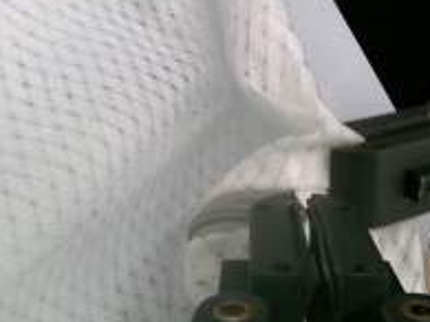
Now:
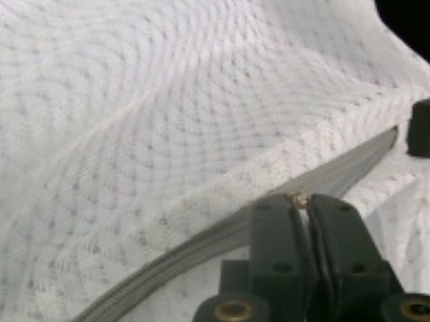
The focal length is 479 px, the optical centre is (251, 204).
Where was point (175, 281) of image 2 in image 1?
out of view
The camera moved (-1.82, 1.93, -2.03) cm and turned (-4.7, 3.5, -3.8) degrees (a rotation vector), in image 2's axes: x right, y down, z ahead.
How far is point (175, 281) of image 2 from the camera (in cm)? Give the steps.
Match in image 1: out of view, so can't triangulate
Estimated depth ≈ 12.3 cm
